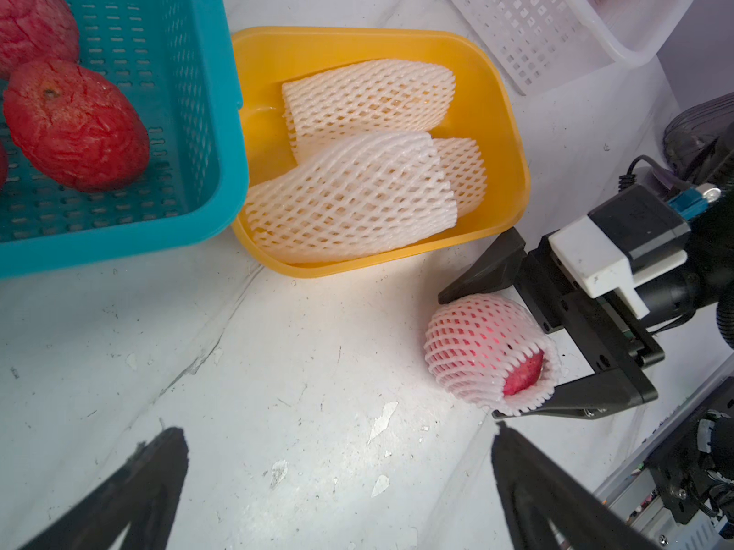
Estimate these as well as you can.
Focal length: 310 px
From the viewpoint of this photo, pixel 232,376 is 8.9 in away.
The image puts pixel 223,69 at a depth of 5.9 in.
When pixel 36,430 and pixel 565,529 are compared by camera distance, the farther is pixel 36,430.
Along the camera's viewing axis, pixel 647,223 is 6.1 in out.
